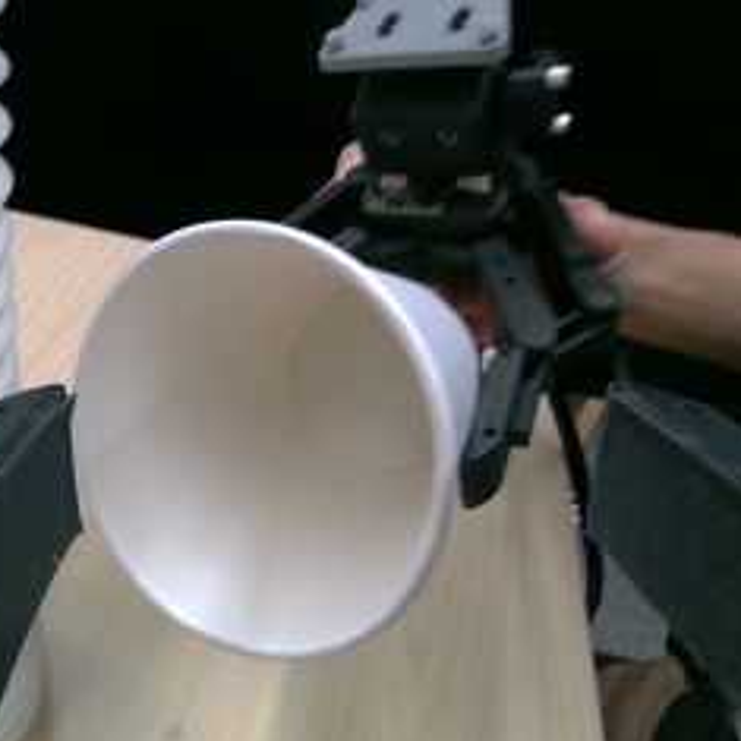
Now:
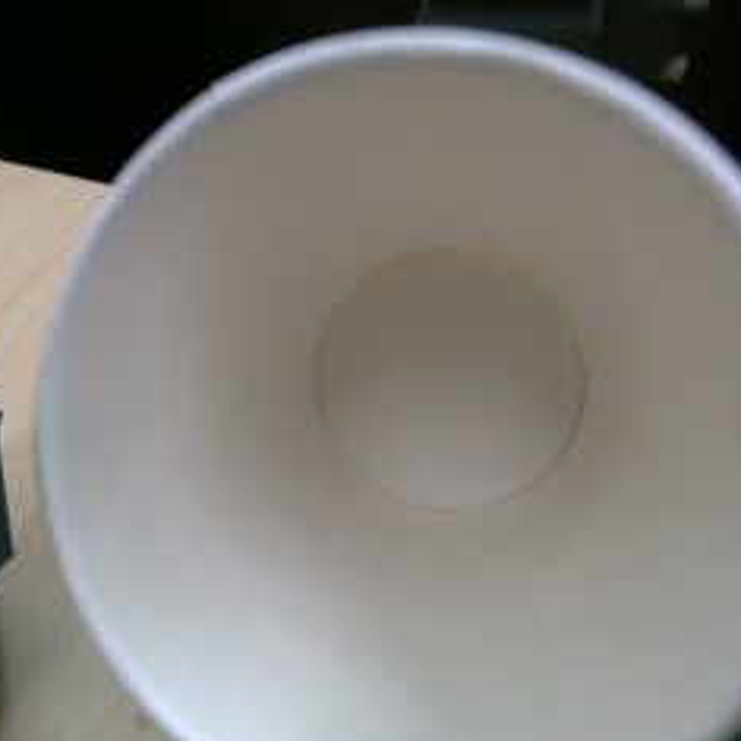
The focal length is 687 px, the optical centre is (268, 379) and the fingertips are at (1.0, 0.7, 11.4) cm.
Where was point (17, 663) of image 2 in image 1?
[60, 686]
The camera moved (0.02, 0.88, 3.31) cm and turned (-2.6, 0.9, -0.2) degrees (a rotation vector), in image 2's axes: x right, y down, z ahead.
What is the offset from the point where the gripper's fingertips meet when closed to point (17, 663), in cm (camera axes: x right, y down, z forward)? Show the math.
Match in image 1: (60, 686)
Lens distortion: small
With the camera's turn undone = (60, 686) rotated by (2.6, -0.9, 0.2) degrees = (51, 650)
Parallax in x = 51 - 17 = 34 px
Pixels from centre = 51 - 268 = -217 px
Depth = (focal length · move right - pixels from centre · move ahead) / parallax = (687 · 0.02 - (-217) · 3.31) / 34 = (13.74 - (-718.27)) / 34 = 732.01 / 34 = 21.5 cm
Right of the camera = (x - centre x) · depth / focal length = (17 - 268) · 21.5 / 687 = -7.9 cm
Down from the camera = (y - centre y) · depth / focal length = (663 - 379) · 21.5 / 687 = 8.9 cm
Offset = (right, down, depth) - fingertips = (-7.9, 8.9, 21.5) - (1.0, 0.7, 11.4) = (-8.9, 8.2, 10.1) cm
Between the fingers? no
